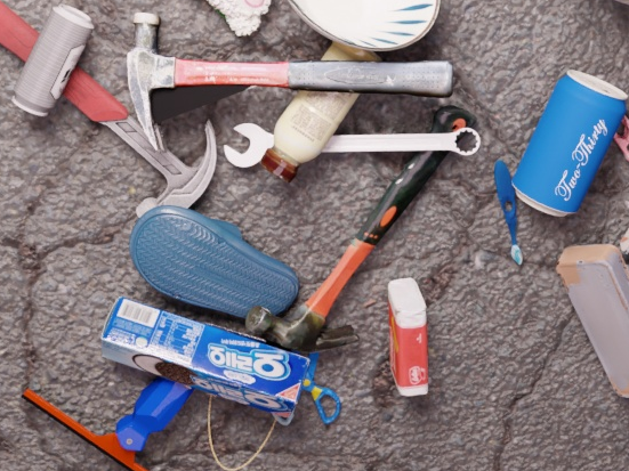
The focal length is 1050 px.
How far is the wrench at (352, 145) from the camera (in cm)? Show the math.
Edges: (225, 145), (480, 144)
True size parallel to the image plane ≈ 27.4 cm
Size in the image = √((480 - 225)² + (145 - 144)²) = 255 px
Depth = focal length × true size / size in the image = 1050 × 27.4 / 255 = 112.8 cm
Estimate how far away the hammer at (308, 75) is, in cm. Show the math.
Edges: (134, 38), (452, 91)
True size parallel to the image plane ≈ 32.2 cm
Size in the image = √((452 - 134)² + (91 - 38)²) = 322 px
Depth = focal length × true size / size in the image = 1050 × 32.2 / 322 = 105.0 cm
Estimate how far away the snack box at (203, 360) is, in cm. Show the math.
Edges: (106, 320), (299, 392)
True size parallel to the image plane ≈ 22.8 cm
Size in the image = √((299 - 106)² + (392 - 320)²) = 206 px
Depth = focal length × true size / size in the image = 1050 × 22.8 / 206 = 116.2 cm
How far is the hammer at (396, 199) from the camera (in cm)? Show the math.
Edges: (475, 120), (268, 342)
True size parallel to the image plane ≈ 33.7 cm
Size in the image = √((475 - 268)² + (342 - 120)²) = 304 px
Depth = focal length × true size / size in the image = 1050 × 33.7 / 304 = 116.4 cm
